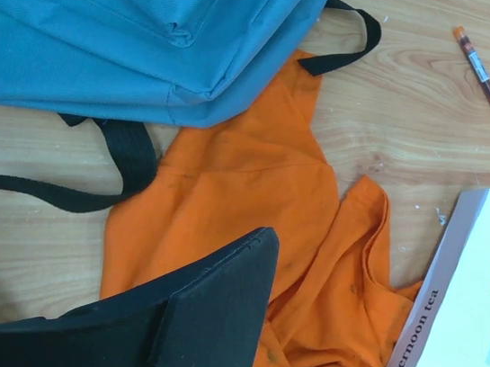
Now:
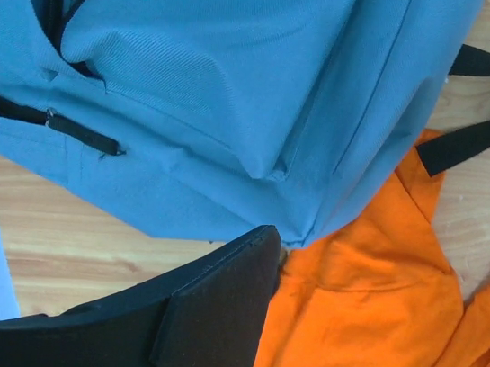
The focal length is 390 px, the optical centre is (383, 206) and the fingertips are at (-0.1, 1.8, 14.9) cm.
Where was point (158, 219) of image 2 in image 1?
[9, 73]
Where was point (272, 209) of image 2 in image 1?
[178, 63]
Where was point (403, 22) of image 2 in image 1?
out of view
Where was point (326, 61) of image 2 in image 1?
out of view
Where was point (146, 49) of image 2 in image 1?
out of view
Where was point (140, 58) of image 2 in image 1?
out of view
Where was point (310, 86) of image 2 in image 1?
out of view
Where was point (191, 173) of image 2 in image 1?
[72, 27]
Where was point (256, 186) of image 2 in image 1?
[157, 46]
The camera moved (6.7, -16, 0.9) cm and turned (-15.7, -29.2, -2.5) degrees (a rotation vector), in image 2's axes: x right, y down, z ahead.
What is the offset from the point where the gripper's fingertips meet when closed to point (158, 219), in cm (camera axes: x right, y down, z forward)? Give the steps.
In image 1: (9, 73)
Lens distortion: small
With the camera's turn undone = (9, 73) rotated by (15.7, 29.2, 2.5) degrees = (267, -15)
Disparity in y = -15 - 219 = -234 px
Pixels from centre = -15 - 206 = -221 px
Depth = (focal length * move down - pixels from centre * move ahead) / disparity = (390 * (-16) - (-221) * 0.9) / (-234) = (-6240 - (-198.9)) / (-234) = -6041.1 / (-234) = 25.8 cm
Right of the camera = (x - centre x) * depth / focal length = (158 - 383) * 25.8 / 390 = -14.9 cm
Down from the camera = (y - centre y) * depth / focal length = (219 - 206) * 25.8 / 390 = 0.9 cm
Offset = (right, down, depth) - fingertips = (-14.9, 0.9, 25.8) - (-0.1, 1.8, 14.9) = (-14.8, -0.9, 10.9) cm
Between the fingers? no
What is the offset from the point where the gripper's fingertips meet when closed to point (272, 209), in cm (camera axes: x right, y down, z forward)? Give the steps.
In image 1: (178, 63)
Lens distortion: small
With the camera's turn undone = (178, 63) rotated by (15.7, 29.2, 2.5) degrees = (390, -54)
Disparity in y = -54 - 209 = -263 px
Pixels from centre = -54 - 206 = -260 px
Depth = (focal length * move down - pixels from centre * move ahead) / disparity = (390 * (-16) - (-260) * 0.9) / (-263) = (-6240 - (-234)) / (-263) = -6006 / (-263) = 22.8 cm
Right of the camera = (x - centre x) * depth / focal length = (272 - 383) * 22.8 / 390 = -6.5 cm
Down from the camera = (y - centre y) * depth / focal length = (209 - 206) * 22.8 / 390 = 0.2 cm
Offset = (right, down, depth) - fingertips = (-6.5, 0.2, 22.8) - (-0.1, 1.8, 14.9) = (-6.4, -1.6, 7.9) cm
Between the fingers? no
